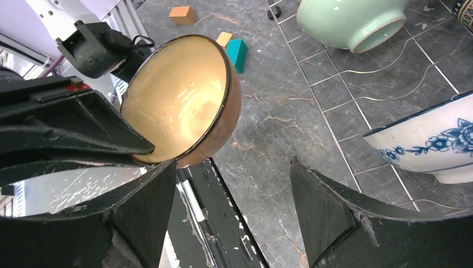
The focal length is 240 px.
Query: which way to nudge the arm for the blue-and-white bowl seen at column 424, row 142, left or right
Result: right
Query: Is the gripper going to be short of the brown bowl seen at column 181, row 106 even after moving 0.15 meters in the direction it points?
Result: No.
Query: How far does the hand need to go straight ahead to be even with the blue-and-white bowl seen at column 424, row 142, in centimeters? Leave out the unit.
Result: 1.4
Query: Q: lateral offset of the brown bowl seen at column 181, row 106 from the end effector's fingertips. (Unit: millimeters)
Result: 58 left
